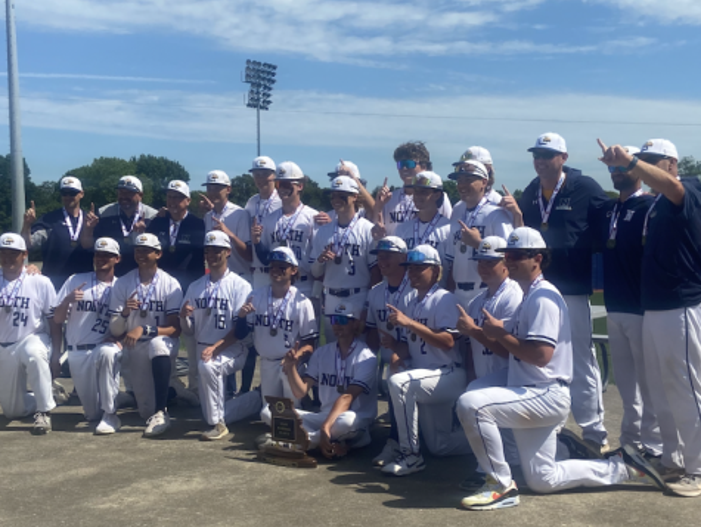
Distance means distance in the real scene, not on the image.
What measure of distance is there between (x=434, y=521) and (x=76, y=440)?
3.29 m

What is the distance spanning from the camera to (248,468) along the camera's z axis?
6.30 m

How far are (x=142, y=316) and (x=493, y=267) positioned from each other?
322 centimetres

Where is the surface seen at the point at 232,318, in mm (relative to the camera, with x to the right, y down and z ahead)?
(-954, 443, 7546)

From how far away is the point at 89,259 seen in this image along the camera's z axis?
882 centimetres

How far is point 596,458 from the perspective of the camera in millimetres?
6291

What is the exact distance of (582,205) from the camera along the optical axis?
6605 millimetres

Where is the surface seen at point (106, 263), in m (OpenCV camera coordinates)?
(-2.07, 0.00, 7.96)

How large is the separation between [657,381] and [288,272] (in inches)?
109

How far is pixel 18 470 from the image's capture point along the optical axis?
20.4ft

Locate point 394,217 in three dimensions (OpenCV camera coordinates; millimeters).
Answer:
(374, -384, 8069)

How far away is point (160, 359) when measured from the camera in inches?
303

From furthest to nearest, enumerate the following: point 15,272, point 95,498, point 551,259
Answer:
point 15,272
point 551,259
point 95,498

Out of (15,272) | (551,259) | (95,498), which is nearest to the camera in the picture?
(95,498)

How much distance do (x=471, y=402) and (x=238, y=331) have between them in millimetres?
2699

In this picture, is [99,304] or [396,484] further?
[99,304]

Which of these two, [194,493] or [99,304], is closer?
[194,493]

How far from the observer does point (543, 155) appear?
664cm

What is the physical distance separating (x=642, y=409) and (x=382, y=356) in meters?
1.91

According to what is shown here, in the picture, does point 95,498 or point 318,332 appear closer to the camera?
point 95,498

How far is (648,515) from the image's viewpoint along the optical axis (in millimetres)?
5254

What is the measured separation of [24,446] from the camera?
693cm

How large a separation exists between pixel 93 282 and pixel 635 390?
4.56m
